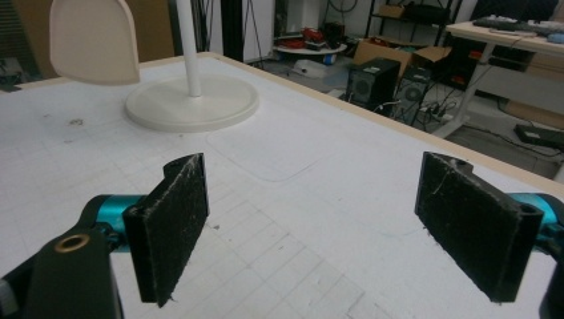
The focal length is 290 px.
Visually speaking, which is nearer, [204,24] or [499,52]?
[204,24]

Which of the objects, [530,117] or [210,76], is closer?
[210,76]

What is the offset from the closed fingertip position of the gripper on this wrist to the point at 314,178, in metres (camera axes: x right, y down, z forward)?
(0.028, 0.016, 0.217)

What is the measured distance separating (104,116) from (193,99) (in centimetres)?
13.2

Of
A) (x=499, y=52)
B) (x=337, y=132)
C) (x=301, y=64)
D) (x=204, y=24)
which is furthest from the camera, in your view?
(x=301, y=64)

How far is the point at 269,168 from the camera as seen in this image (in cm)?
34.0

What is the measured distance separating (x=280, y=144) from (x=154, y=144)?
16.1 centimetres

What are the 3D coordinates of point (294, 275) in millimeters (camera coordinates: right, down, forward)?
(10, 92, 226)

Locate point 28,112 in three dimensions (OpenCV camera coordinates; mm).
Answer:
(-375, -69, 425)

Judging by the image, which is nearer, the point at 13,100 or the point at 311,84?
the point at 13,100

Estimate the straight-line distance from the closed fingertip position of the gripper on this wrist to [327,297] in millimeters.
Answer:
141

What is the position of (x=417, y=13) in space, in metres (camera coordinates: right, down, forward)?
(1.277, -1.373, 2.713)

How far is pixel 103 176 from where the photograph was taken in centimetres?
31.3

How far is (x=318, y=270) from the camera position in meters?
0.231

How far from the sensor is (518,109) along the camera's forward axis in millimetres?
2143

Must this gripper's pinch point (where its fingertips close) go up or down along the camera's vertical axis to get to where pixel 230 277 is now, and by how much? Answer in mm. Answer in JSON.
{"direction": "down", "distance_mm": 85}

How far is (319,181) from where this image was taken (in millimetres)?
325

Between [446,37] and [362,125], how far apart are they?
268.4 centimetres

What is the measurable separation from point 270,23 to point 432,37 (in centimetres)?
166.7

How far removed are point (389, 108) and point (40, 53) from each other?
206.8cm

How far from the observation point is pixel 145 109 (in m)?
0.429

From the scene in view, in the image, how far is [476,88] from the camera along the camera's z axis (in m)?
1.708

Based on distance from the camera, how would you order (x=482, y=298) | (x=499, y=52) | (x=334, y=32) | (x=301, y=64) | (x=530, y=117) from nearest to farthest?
1. (x=482, y=298)
2. (x=499, y=52)
3. (x=530, y=117)
4. (x=301, y=64)
5. (x=334, y=32)

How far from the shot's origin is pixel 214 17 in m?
1.409

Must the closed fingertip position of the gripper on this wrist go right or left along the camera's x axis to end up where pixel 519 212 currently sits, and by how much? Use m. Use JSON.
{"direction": "right", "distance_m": 0.041}

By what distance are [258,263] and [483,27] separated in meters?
1.636

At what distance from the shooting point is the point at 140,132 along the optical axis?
393 millimetres
